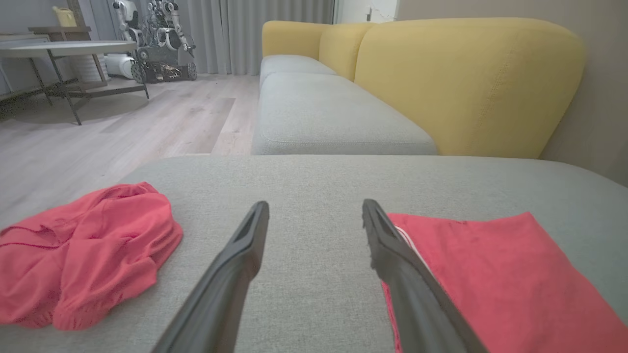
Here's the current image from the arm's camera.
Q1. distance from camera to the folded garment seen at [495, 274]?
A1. I'd estimate 22.6 cm.

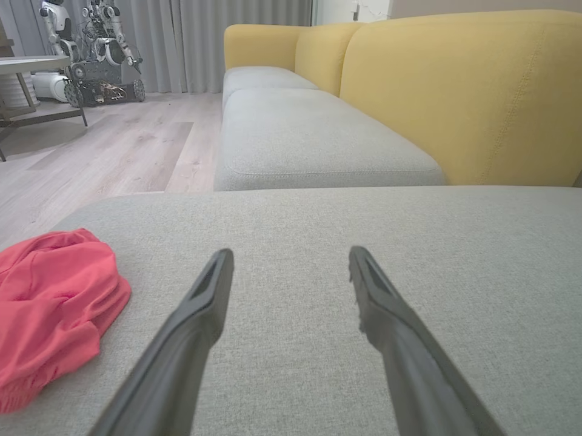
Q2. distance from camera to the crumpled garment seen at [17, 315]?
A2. I'd estimate 19.4 cm.

